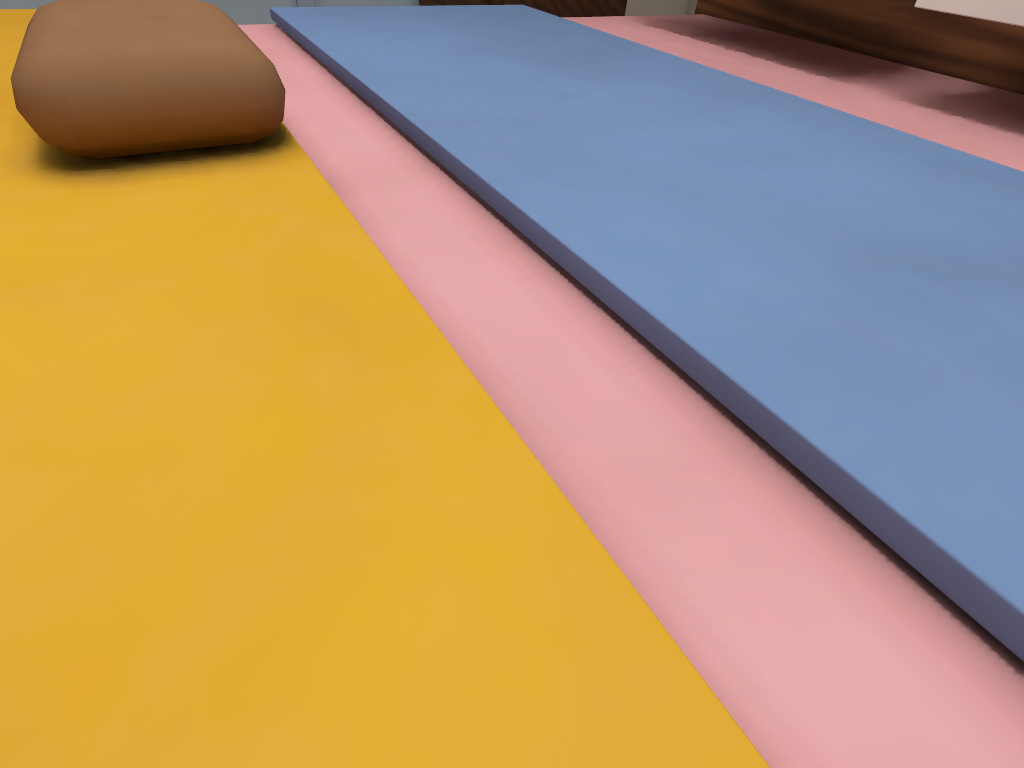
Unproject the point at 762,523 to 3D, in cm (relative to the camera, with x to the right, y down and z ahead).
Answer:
(13.1, 7.3, 28.9)

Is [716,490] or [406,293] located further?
[406,293]

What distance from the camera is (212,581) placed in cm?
21.4

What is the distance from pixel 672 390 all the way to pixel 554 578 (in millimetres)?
181

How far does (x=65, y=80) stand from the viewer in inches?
17.54

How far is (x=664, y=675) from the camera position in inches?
7.82

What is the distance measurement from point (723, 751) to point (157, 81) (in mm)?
607

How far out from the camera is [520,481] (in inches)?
10.25

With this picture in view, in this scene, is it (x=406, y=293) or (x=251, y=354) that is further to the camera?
(x=406, y=293)

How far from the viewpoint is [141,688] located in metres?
0.185

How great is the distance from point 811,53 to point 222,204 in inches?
55.77

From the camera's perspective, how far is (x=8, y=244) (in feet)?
1.277

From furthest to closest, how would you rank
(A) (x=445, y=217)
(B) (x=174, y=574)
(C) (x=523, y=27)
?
(C) (x=523, y=27)
(A) (x=445, y=217)
(B) (x=174, y=574)

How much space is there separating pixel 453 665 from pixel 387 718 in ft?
0.088

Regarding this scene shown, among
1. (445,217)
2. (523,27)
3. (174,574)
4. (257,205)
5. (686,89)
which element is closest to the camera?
(174,574)

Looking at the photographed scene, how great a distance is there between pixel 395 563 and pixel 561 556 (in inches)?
2.71

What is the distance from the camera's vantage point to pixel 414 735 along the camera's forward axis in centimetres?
18.0

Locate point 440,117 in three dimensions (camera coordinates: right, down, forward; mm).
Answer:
(-88, -326, 674)

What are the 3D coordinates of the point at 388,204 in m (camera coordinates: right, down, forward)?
(-0.123, -0.178, 0.547)

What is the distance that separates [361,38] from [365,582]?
1.056 meters

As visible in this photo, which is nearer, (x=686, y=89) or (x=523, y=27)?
(x=686, y=89)

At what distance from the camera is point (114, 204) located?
0.444m

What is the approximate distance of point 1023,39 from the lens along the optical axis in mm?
1105
